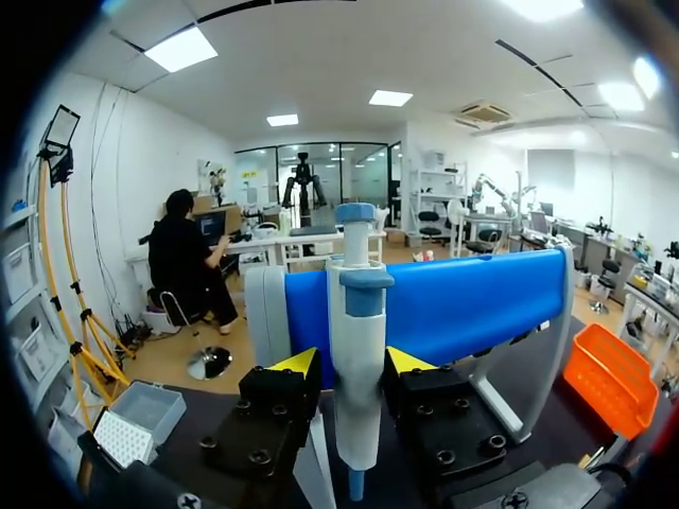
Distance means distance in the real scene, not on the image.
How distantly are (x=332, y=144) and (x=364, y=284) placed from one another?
5.945m

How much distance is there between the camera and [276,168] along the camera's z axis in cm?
511.4

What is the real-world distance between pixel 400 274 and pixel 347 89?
11.925 feet

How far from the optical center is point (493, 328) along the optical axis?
13.6cm

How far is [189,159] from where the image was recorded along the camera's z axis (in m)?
2.709

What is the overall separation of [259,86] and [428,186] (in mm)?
3660

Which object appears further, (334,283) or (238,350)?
(238,350)

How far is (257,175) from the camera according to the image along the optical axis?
5084 millimetres

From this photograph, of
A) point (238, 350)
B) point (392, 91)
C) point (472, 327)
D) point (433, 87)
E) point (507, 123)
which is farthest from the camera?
point (507, 123)

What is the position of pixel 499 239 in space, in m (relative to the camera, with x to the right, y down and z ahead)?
(1.514, -0.271, 1.929)

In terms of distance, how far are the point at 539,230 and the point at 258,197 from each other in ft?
18.771

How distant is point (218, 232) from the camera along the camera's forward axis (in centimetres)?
160.7

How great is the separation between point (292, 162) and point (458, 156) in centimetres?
401.5

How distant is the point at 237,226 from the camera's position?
3.103 meters

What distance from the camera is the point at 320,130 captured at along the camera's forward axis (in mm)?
4832

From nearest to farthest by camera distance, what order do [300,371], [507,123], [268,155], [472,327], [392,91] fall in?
[300,371], [472,327], [392,91], [507,123], [268,155]

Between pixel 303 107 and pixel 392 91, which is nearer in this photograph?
pixel 392 91

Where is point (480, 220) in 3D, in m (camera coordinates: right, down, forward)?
(1.713, -0.604, 2.591)

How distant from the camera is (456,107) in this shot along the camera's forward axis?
2827 mm

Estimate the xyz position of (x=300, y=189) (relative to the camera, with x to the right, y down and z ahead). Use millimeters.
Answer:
(-651, -1002, 2790)

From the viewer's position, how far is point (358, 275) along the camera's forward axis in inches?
3.18

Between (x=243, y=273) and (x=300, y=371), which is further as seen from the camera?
(x=243, y=273)

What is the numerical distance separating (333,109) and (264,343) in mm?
4487
